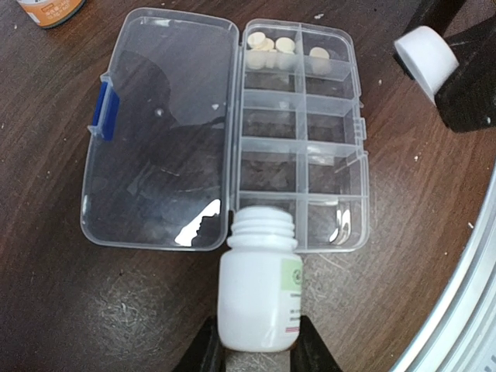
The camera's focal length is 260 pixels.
Of the organiser near (211, 127) and the small white labelled bottle near (259, 306), the one in front from the camera's view is the small white labelled bottle.
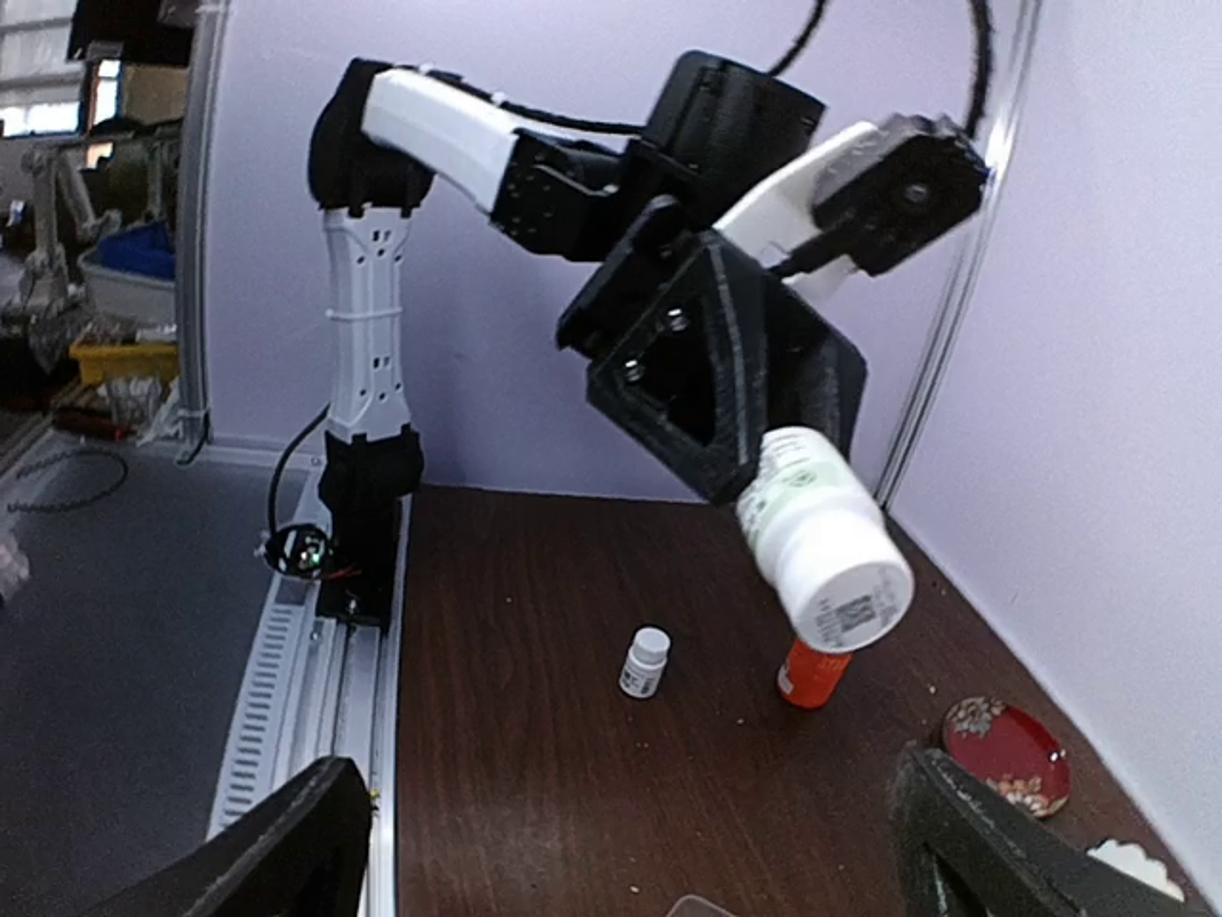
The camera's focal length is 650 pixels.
Of the orange bottle near (812, 673) and the white bottle near (821, 543), the one in front from the camera's view is the white bottle.
